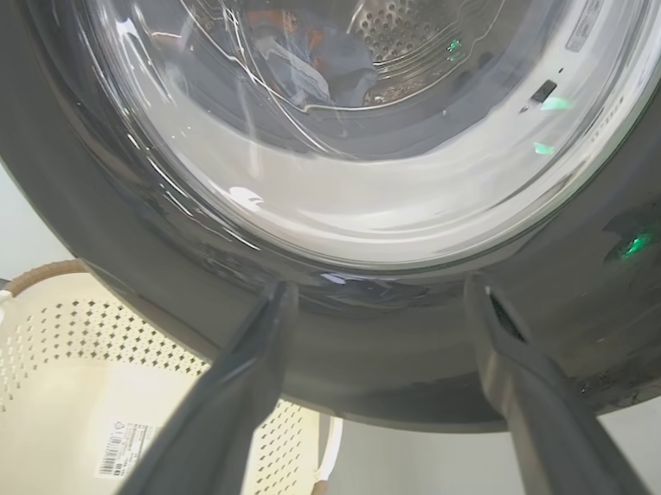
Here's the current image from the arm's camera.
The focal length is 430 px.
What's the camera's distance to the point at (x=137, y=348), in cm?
48.7 cm
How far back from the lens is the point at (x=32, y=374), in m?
0.449 m
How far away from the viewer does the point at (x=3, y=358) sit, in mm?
387 mm
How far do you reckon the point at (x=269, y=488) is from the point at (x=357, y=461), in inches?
6.3 in
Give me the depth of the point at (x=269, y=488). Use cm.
41.7 cm
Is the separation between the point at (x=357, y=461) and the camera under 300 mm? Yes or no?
no
